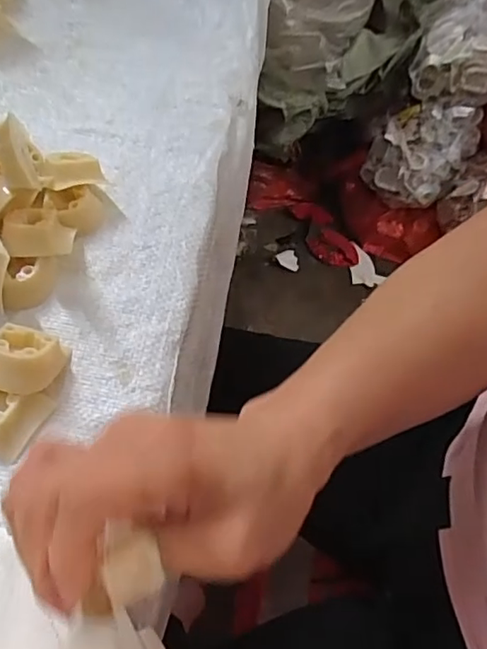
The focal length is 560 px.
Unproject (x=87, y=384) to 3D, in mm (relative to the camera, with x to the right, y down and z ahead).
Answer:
(-85, 33, 291)

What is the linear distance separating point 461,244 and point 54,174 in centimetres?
23.1

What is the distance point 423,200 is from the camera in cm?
127.6

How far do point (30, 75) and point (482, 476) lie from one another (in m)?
0.426

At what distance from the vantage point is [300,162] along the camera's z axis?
1.368 metres

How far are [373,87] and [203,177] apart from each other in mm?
1012

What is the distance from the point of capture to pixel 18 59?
451 millimetres

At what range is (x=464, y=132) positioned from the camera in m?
1.242

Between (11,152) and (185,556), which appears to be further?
(11,152)

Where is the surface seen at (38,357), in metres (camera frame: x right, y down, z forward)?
(-0.103, 0.017, 0.268)

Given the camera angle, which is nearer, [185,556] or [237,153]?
[185,556]

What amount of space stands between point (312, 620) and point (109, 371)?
199 mm

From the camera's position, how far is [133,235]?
0.355m

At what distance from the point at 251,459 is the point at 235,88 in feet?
1.145

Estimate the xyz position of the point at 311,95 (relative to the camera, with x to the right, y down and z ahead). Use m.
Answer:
(0.122, -0.448, 1.175)

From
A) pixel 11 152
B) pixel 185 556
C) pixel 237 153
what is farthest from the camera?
pixel 237 153

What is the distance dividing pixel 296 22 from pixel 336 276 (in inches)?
19.80

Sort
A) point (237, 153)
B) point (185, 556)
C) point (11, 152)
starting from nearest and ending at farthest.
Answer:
point (185, 556), point (11, 152), point (237, 153)

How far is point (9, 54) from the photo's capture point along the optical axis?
455mm

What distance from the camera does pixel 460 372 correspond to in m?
0.290

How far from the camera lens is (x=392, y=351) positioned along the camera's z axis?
262 millimetres

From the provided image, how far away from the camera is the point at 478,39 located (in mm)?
1182
